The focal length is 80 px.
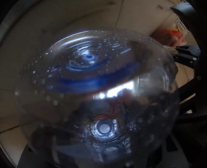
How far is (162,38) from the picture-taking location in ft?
1.063

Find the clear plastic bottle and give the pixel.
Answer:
(98, 82)
